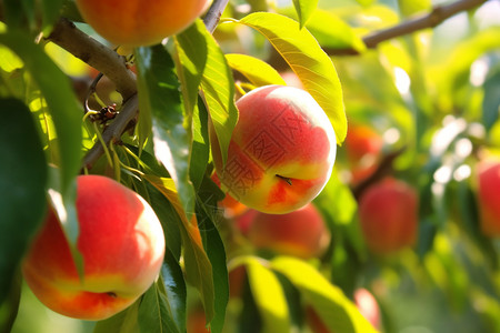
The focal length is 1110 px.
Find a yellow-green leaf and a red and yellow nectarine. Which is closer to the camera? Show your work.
Yellow-green leaf: pixel (190, 246), depth: about 57.5 cm
Red and yellow nectarine: pixel (101, 250), depth: about 48.8 cm
Comparison: 48.8 < 57.5
Closer to the camera: red and yellow nectarine
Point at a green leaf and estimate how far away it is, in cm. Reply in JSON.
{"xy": [165, 118], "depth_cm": 50.0}
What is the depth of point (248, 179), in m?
0.59
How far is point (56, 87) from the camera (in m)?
0.45
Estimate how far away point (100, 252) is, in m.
0.49
